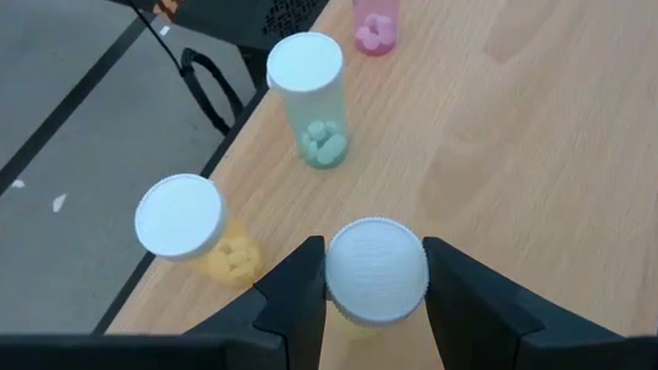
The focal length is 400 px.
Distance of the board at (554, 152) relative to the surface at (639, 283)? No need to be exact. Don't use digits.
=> Six centimetres
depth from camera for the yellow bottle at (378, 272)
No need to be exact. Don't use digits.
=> Ten centimetres
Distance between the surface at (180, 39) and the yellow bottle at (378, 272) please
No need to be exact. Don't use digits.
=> One hundred fifty-eight centimetres
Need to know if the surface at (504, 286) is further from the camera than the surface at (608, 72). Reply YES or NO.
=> NO
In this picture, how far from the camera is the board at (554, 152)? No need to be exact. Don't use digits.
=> Eighteen centimetres
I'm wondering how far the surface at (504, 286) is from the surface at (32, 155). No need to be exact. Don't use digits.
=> One hundred sixty centimetres
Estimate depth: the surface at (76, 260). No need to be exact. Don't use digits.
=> One hundred fourteen centimetres
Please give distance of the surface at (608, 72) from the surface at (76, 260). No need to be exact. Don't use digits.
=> One hundred thirty-one centimetres
